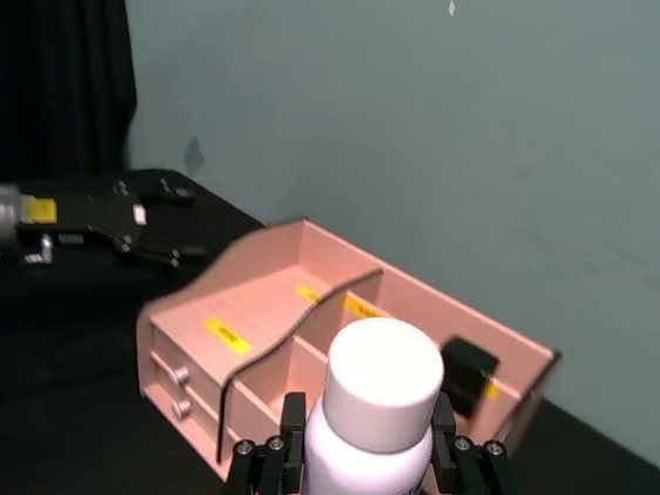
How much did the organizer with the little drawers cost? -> The photo can't tell me what the organizer cost.
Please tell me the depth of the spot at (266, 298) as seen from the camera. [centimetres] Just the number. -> 44.2
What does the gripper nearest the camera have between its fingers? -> It has a white bottle with a white lid between its fingers.
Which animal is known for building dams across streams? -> Beavers are known for building dams across streams.
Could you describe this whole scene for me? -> A gripper in the foreground has a white bottle between its black fingers, in front of a pale pinkish desk organizer with compartments, two small drawers and yellow labels. The organizer sits on a black surface against a plain grey-green wall. Another dark robotic gripper reaches in from the left, near a black curtain.
